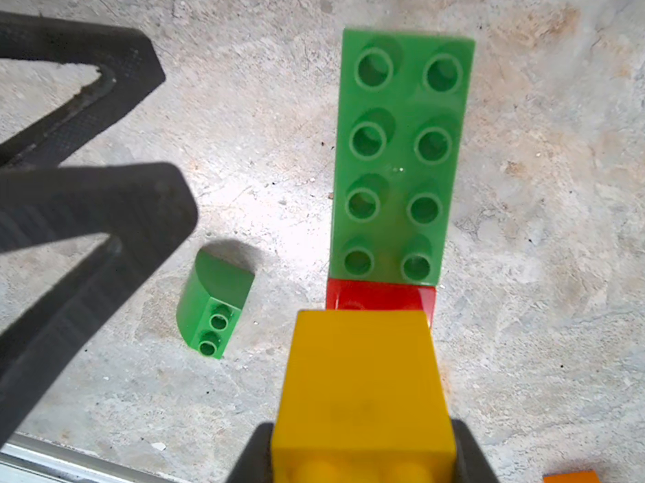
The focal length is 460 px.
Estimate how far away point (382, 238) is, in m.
0.12
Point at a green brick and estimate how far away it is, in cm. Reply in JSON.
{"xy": [403, 73], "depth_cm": 10.8}
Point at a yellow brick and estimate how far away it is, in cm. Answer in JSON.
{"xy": [362, 433], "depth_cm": 8.0}
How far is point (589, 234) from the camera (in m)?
0.23
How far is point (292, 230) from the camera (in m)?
0.24
